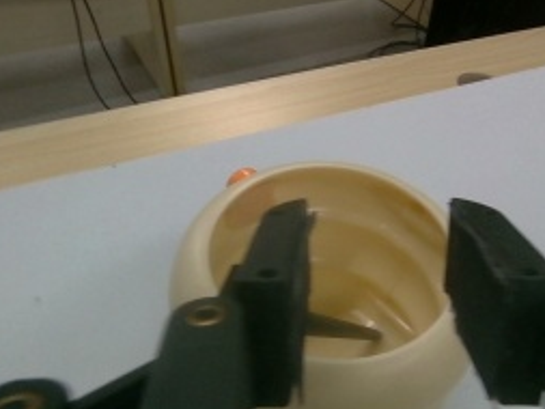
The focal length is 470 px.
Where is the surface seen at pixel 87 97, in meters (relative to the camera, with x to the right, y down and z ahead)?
(-0.553, -0.323, 1.500)

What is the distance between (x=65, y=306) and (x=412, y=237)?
176mm

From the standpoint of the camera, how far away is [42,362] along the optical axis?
0.743 feet

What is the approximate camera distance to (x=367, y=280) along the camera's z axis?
0.676 ft

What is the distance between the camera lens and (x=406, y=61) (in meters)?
0.478

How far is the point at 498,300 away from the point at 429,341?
0.192ft

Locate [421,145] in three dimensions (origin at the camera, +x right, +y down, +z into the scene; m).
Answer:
(0.113, -0.045, 0.342)

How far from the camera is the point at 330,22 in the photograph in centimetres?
179.0

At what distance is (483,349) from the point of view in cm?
7.8

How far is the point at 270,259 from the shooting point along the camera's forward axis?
8.4 cm

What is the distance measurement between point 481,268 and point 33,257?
0.829 ft

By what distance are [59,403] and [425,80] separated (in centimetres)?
45.3

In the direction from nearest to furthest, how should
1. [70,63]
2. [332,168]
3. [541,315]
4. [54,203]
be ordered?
[541,315] < [332,168] < [54,203] < [70,63]

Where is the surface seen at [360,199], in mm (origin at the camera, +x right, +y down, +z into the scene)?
(35, -2, 180)

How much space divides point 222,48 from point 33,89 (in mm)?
603

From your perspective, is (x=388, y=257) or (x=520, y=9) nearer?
(x=388, y=257)

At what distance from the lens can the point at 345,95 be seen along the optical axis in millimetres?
428

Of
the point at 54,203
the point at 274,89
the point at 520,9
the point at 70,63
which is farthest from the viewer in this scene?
the point at 70,63

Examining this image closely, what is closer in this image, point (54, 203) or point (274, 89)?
point (54, 203)

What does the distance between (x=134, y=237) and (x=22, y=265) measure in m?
0.057

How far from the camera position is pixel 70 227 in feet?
0.932

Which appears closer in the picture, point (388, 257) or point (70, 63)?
point (388, 257)

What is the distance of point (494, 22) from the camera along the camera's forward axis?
4.503 feet
